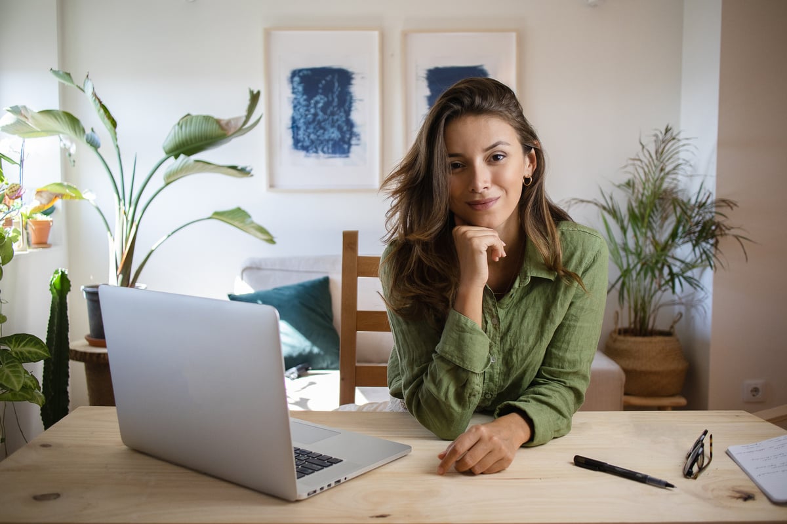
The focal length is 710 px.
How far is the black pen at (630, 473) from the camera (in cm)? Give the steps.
Opposite edges: (573, 459), (675, 486)
Real size across the line of sight ≈ 15.0 cm
Apparent size = √((675 - 573)² + (486 - 459)²) = 106 px
Depth = focal length × real size / apparent size = 710 × 15.0 / 106 = 100.5 cm
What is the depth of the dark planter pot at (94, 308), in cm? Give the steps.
Opposite edges: (90, 284), (96, 339)
Real size across the line of sight ≈ 23.4 cm
Apparent size = √((96 - 90)² + (339 - 284)²) = 55 px
Depth = focal length × real size / apparent size = 710 × 23.4 / 55 = 302.1 cm
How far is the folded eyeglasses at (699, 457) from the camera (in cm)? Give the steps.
Opposite edges: (712, 434), (683, 477)
Real size across the line of sight ≈ 7.5 cm
Apparent size = √((712 - 683)² + (477 - 434)²) = 52 px
Depth = focal length × real size / apparent size = 710 × 7.5 / 52 = 102.4 cm
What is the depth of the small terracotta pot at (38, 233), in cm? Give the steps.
Opposite edges: (40, 219), (40, 247)
Real size across the line of sight ≈ 13.1 cm
Apparent size = 247 - 219 = 28 px
Depth = focal length × real size / apparent size = 710 × 13.1 / 28 = 332.2 cm
